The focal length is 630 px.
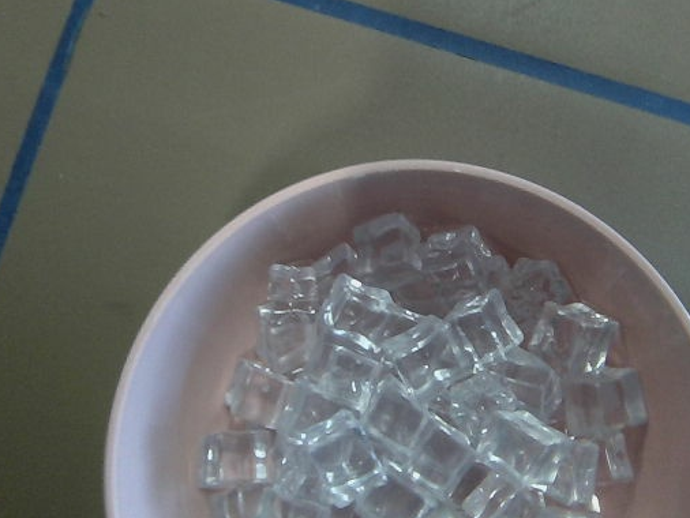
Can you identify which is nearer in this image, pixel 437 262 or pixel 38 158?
pixel 437 262

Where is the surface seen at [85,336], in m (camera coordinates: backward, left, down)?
(-0.317, 0.127, 0.037)

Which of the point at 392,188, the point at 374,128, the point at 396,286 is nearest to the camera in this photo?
the point at 392,188

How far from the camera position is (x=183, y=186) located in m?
0.314

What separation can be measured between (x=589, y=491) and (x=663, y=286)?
0.294 feet

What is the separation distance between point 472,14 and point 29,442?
301 millimetres

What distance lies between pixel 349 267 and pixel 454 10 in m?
0.144

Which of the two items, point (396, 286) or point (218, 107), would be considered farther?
point (218, 107)

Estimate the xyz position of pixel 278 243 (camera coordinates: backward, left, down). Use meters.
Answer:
(-0.241, 0.025, -0.006)

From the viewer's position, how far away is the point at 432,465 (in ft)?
0.770

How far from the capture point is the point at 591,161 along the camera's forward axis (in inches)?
11.65

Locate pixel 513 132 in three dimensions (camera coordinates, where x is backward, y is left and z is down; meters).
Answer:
(-0.300, -0.081, -0.061)

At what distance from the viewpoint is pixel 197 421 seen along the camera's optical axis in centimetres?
25.9

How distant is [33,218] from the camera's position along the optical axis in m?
0.321

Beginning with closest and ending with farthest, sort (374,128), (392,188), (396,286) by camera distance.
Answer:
(392,188), (396,286), (374,128)

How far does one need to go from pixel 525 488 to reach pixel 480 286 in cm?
7.7

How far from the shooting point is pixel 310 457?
0.235 metres

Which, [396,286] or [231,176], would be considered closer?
[396,286]

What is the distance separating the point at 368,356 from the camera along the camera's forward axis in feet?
0.798

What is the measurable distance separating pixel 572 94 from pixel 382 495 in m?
0.202

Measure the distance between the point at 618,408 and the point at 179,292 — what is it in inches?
6.61

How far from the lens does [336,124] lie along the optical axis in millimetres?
308

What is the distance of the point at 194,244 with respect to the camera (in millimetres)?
313
